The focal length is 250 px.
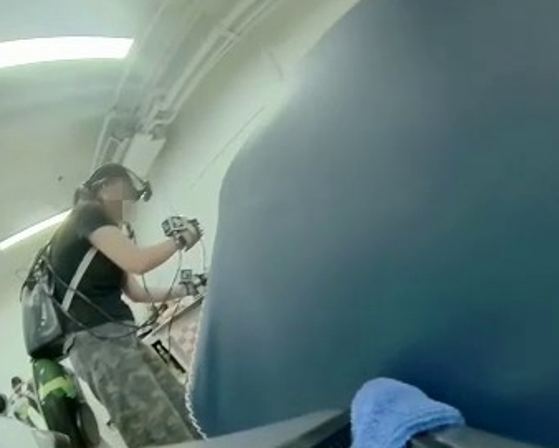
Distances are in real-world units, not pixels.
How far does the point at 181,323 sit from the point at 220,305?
116.7 centimetres

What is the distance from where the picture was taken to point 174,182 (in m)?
4.19

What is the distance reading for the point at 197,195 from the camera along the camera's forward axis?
3.95 metres

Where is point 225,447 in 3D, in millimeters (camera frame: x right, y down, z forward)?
(-26, 75, 69)

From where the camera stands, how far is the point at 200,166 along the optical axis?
375.3 centimetres

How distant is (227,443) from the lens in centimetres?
7.1

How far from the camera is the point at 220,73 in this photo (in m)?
3.19

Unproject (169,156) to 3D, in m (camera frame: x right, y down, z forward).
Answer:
(-1.729, -1.072, 4.102)

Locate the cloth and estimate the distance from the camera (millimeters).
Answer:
(384,433), 59 millimeters

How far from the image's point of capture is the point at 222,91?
323.4 centimetres

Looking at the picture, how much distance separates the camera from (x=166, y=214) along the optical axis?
4.55 metres

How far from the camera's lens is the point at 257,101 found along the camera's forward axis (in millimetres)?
2981
